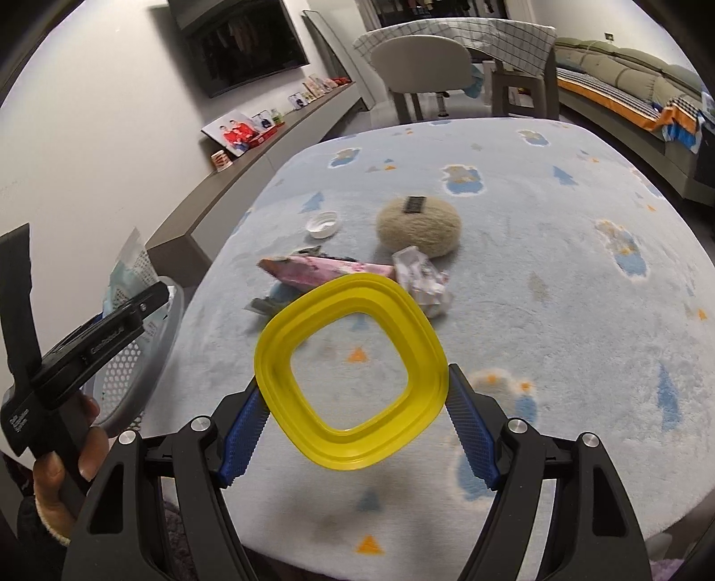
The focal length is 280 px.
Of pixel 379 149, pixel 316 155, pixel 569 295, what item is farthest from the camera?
pixel 316 155

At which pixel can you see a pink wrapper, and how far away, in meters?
(325, 270), 0.224 meters

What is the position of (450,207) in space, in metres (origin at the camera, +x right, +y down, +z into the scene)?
(0.079, -0.085, 0.218)

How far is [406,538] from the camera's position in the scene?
11.1 centimetres

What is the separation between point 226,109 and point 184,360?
1424 mm

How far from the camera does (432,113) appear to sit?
6.117 feet

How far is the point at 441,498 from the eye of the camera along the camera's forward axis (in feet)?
0.400

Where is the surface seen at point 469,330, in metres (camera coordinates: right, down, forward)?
(0.078, 0.018, 0.183)

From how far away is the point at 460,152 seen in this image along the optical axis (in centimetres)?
35.3

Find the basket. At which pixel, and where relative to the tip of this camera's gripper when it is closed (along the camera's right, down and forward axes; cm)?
(130, 371), offset (-25.3, 3.6, 8.9)

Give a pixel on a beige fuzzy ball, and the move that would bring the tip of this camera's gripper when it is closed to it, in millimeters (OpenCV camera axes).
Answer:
(418, 225), offset (47, -101, 84)

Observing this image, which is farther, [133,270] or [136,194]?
[136,194]

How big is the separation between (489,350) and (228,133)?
1344 millimetres

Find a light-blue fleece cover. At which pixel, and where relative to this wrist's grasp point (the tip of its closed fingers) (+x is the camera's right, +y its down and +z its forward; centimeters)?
(558, 267), offset (16.9, -6.9, 5.9)

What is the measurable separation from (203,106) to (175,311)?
1.234 metres

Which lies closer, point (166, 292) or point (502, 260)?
point (166, 292)

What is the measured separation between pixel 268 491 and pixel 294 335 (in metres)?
0.125

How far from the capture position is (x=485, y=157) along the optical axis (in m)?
0.327

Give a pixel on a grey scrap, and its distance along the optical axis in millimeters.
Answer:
[264,306], 232 millimeters

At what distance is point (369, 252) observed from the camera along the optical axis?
0.263 m

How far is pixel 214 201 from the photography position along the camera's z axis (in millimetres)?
723

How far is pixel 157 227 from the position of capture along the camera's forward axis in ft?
2.606

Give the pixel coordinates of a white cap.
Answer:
(322, 221)
